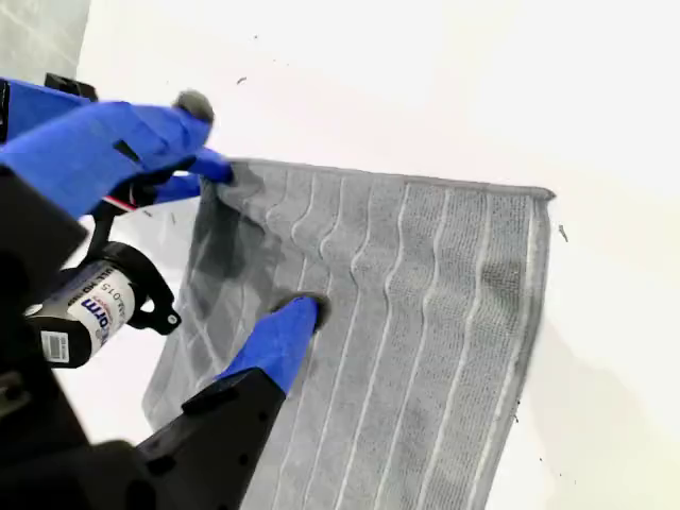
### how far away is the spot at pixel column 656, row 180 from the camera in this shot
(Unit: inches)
about 7.8 inches

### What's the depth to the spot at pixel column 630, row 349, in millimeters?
about 202 millimeters

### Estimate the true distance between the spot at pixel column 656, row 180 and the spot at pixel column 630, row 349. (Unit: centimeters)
about 7.1 centimeters

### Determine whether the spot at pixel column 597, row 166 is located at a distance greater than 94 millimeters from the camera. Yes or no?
yes

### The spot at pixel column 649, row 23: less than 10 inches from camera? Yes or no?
yes

